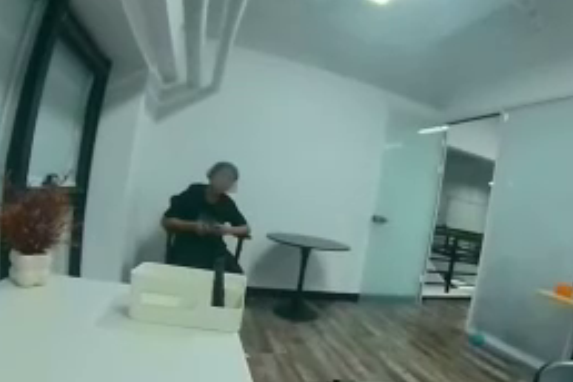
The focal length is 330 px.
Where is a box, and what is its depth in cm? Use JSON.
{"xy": [183, 296], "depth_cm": 68.1}
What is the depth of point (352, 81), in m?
3.699
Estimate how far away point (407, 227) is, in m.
4.081
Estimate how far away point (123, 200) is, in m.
2.039
